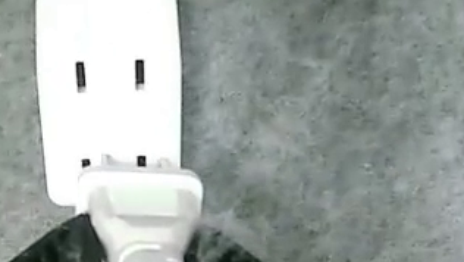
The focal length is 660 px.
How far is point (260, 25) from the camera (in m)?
0.16
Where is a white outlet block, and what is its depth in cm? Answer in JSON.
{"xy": [107, 46], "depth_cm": 13.9}
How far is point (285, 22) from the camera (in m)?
0.16
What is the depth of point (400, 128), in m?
0.17
